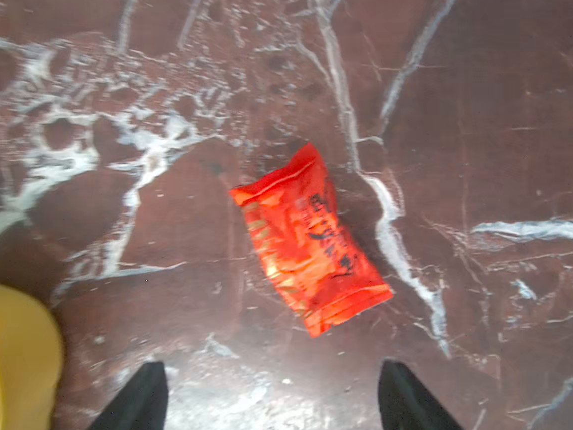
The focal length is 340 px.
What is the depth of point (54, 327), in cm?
21.6
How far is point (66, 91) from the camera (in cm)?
22.9
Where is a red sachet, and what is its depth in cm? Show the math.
Location: (321, 271)
Edge pixels: (271, 173), (347, 319)
Apparent size = √((347 - 271)² + (319 - 173)²) = 165 px
Real size ≈ 9.1 cm
Depth = focal length · real size / apparent size = 340 · 9.1 / 165 = 18.8 cm
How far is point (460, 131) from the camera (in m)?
0.211
